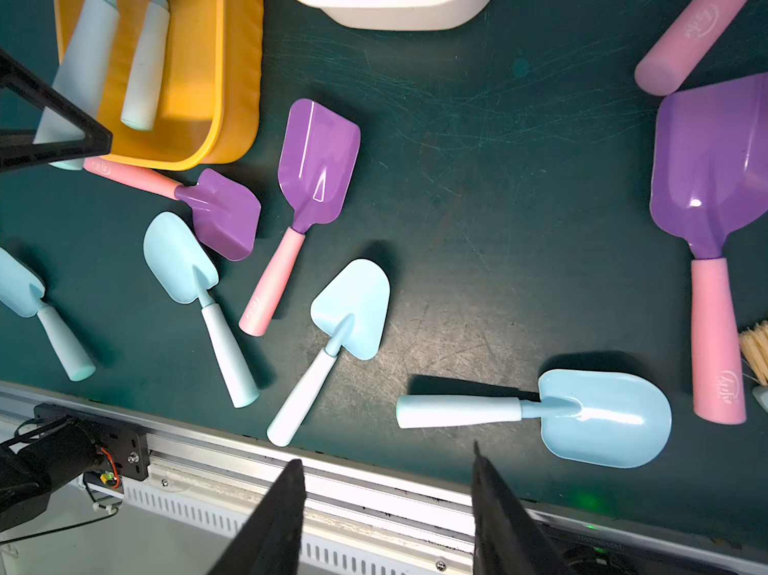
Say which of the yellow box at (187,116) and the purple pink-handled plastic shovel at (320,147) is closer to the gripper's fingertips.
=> purple pink-handled plastic shovel
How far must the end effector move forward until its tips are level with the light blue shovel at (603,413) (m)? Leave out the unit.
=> 0.135
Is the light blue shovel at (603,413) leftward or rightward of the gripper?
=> right
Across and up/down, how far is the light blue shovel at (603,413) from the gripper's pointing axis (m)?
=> right by 0.169; down by 0.109
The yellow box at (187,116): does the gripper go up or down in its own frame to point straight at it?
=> up
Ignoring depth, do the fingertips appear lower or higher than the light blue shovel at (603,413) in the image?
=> lower
